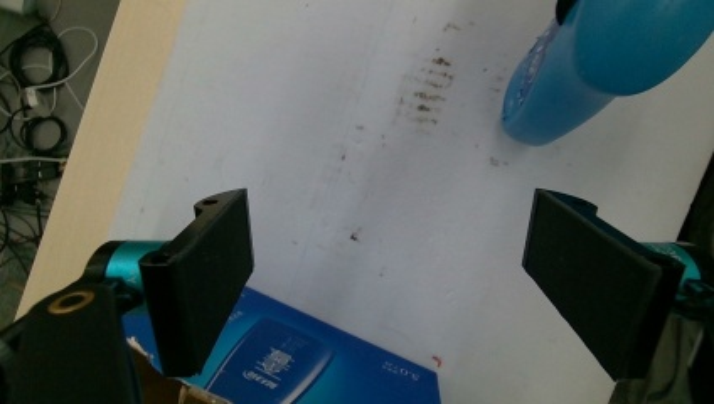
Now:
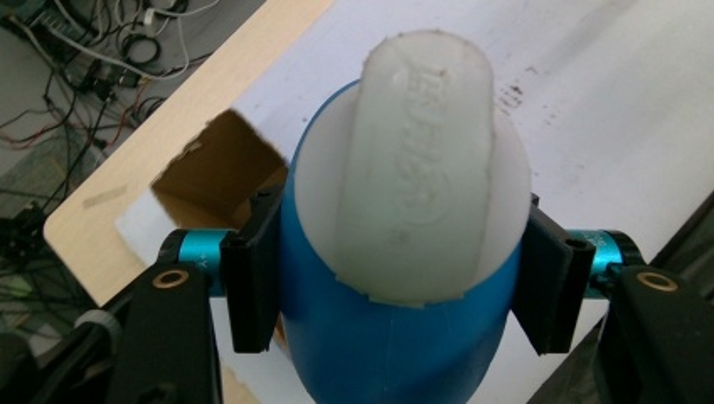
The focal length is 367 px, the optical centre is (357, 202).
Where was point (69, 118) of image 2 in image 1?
[10, 237]
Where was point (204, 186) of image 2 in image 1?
hidden
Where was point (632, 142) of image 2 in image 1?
hidden
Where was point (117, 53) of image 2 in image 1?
[20, 148]
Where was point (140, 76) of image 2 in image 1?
[58, 163]
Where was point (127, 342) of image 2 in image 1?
on the gripper
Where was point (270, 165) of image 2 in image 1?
hidden
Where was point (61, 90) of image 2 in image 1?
out of view
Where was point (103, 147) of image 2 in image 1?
hidden
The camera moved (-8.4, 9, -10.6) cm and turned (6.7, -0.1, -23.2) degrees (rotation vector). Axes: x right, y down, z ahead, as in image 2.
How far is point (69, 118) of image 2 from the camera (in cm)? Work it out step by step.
Same point in image 1: (10, 237)
Lens distortion: small
With the camera's turn undone = (10, 237) rotated by (-6.7, 0.1, 23.2) degrees = (18, 140)
Disparity in x = 18 − 69 = -51 px
Pixels from centre = 18 − 357 = -339 px
Depth = (focal length × move right − pixels from centre × move ahead) / disparity = (367 × (-8.4) − (-339) × (-10.6)) / (-51) = (-3082.8 − 3593.4) / (-51) = -6676.2 / (-51) = 130.9 cm
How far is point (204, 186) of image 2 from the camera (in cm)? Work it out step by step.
Same point in image 1: hidden, so can't triangulate
Depth ≈ 36.2 cm
